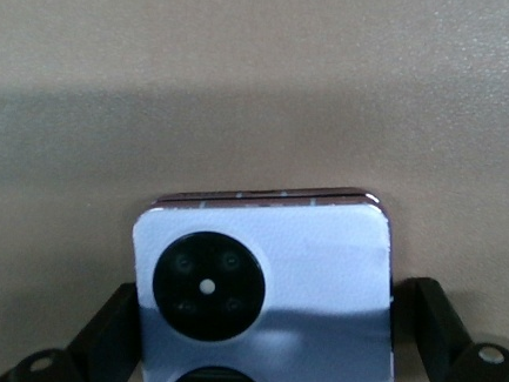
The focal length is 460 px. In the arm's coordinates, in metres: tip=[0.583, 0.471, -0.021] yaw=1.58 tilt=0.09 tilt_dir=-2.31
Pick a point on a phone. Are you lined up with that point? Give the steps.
Phone: pixel (263, 305)
Spot straight below the gripper: (280, 289)
Error right in the image ≈ -0.001 m
Error up in the image ≈ 0.009 m, ignoring height (the point only appears below the landing spot because of the viewpoint)
Image right, in the arm's axes = (cos(yaw), sin(yaw)) = (cos(1.58), sin(1.58)) = (-0.009, 1.000)
Image up, in the arm's axes = (-sin(yaw), cos(yaw)) = (-1.000, -0.009)
Move = error right × image right + error up × image up = -0.001 × (-0.009, 1.000) + 0.009 × (-1.000, -0.009) = (-0.009, -0.001) m
Goal = tip + move = (0.583, 0.471) + (-0.009, -0.001) = (0.574, 0.470) m
Length of the move = √((-0.009)² + (-0.001)²) = 0.009 m
Lined up (within 0.02 m)? 0.009 < 0.02, so yes
